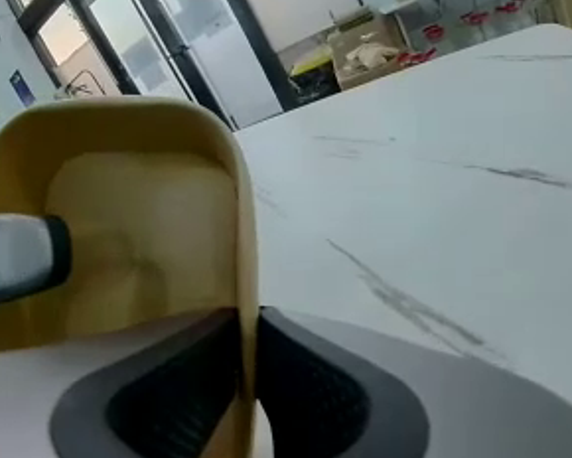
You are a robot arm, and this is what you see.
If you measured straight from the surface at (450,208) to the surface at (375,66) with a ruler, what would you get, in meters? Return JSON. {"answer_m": 1.66}
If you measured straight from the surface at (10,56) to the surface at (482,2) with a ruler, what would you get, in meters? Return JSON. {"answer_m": 4.75}
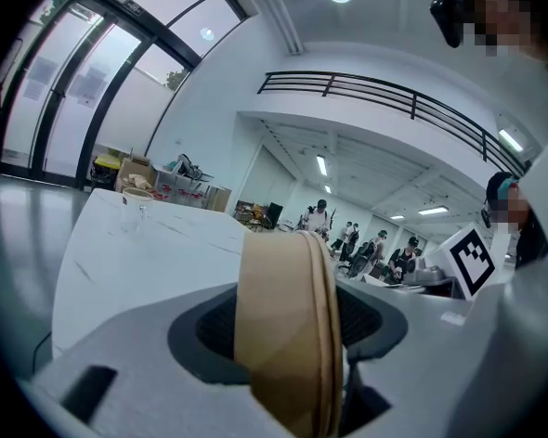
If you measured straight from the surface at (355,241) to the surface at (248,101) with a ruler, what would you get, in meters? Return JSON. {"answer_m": 5.26}
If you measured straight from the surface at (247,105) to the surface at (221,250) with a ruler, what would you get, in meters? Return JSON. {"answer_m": 3.17}
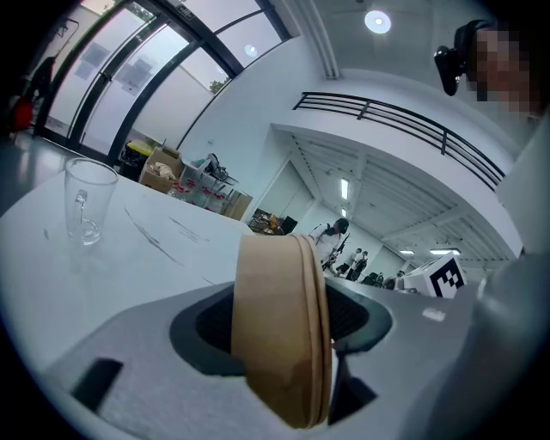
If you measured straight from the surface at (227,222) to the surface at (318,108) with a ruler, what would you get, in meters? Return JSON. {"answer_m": 3.13}
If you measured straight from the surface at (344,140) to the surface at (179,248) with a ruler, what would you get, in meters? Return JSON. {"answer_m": 2.32}
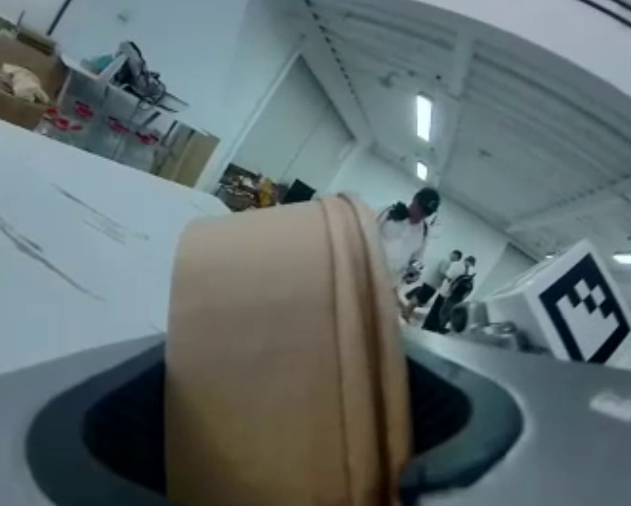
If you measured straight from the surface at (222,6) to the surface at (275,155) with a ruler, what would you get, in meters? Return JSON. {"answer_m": 2.41}
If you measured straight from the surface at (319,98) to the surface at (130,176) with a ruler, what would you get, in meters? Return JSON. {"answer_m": 4.41}
